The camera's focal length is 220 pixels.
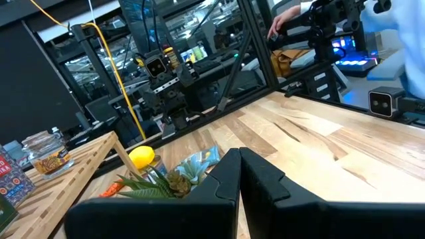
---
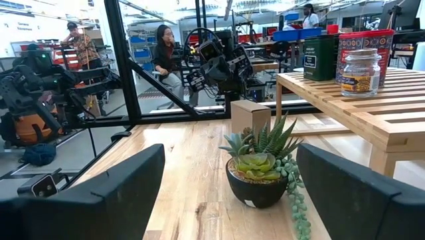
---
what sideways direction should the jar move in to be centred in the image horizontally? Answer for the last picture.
left

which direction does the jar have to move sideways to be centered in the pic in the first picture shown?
right

